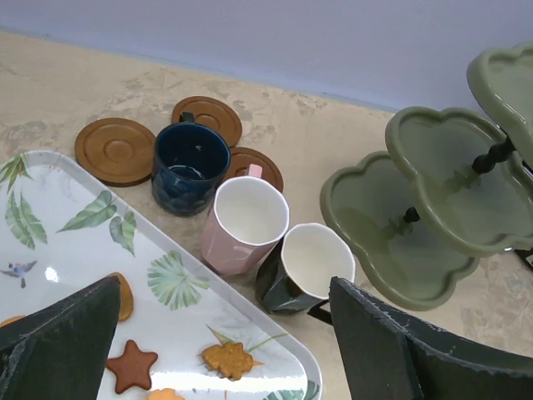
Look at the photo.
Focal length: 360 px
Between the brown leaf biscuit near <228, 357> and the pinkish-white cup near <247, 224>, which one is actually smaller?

The brown leaf biscuit.

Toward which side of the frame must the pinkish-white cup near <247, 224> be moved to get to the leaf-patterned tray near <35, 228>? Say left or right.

Left.

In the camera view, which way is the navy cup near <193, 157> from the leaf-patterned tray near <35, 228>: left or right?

Right.

